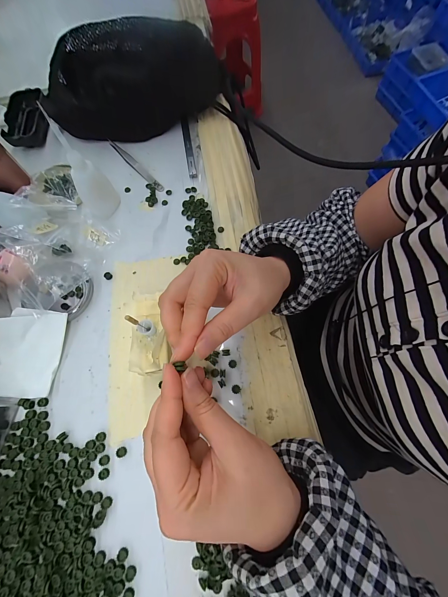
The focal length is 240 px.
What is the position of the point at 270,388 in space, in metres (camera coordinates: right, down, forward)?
(0.048, 0.093, 0.250)

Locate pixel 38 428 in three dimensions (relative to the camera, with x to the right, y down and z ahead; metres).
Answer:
(-0.184, 0.128, 0.237)

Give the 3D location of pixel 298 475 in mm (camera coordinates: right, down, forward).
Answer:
(55, 130, 177)

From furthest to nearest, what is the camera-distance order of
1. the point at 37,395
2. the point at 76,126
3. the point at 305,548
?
the point at 76,126, the point at 37,395, the point at 305,548

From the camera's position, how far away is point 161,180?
0.348 m

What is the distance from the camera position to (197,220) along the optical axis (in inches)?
12.63

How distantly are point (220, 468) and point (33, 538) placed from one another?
0.659 feet

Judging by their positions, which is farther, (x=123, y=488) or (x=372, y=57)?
(x=372, y=57)

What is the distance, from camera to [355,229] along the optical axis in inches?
12.58

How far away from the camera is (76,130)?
14.33 inches

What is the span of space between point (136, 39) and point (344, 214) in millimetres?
357

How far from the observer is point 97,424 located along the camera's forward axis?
240mm

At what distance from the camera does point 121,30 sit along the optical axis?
32.2cm

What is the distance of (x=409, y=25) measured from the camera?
1554 mm

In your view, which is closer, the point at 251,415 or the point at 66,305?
the point at 251,415

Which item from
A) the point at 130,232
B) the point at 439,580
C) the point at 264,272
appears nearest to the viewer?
the point at 264,272

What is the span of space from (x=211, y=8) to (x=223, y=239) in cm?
145.5

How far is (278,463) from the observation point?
0.155m

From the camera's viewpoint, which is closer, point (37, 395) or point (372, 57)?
point (37, 395)

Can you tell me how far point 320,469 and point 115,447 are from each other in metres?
0.187

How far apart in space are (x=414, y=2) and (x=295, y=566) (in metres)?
2.787

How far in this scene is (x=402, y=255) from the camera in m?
0.217

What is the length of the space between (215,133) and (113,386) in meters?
0.378
